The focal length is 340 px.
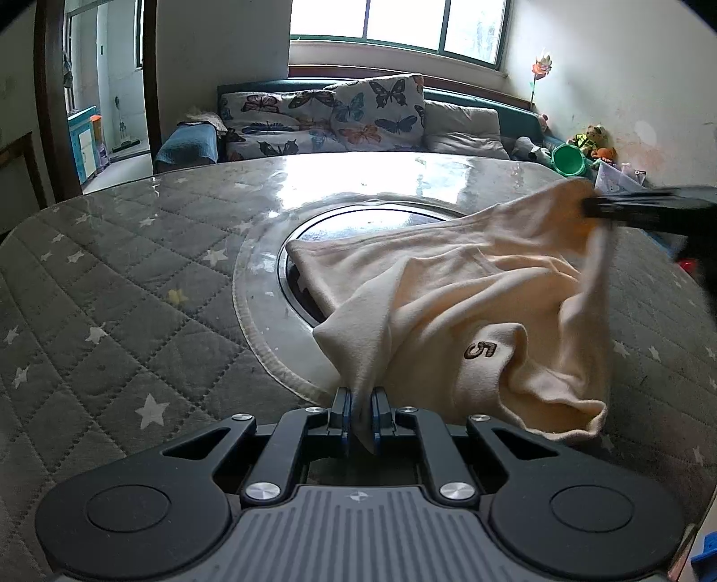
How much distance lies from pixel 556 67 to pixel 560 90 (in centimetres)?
22.7

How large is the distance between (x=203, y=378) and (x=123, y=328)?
92 millimetres

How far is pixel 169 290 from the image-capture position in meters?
0.247

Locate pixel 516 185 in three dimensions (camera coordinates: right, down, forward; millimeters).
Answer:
(283, -237, 529)

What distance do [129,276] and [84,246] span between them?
126 millimetres

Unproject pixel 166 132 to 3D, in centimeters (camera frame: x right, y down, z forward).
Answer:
(-112.8, -106.4, 147.9)

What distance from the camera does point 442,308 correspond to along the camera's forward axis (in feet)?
0.609

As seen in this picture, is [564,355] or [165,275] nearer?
[564,355]

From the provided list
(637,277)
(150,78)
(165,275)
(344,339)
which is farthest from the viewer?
(150,78)

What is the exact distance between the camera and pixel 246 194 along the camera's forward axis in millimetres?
388

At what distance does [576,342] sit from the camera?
0.607 ft

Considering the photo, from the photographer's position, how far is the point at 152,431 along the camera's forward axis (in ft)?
0.520

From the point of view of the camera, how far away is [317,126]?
153.8cm

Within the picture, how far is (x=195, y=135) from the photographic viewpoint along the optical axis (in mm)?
1067

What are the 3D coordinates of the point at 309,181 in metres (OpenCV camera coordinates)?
(-0.070, -0.183, 0.427)

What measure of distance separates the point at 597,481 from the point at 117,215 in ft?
1.650

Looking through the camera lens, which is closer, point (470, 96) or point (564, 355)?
point (564, 355)

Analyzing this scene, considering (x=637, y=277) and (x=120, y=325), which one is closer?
(x=120, y=325)

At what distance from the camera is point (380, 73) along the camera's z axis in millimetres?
1875

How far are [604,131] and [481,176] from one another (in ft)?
7.181

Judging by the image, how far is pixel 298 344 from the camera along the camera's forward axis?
22.6cm

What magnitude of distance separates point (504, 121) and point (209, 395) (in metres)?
2.550

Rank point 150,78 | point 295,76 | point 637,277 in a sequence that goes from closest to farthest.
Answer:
point 637,277
point 150,78
point 295,76
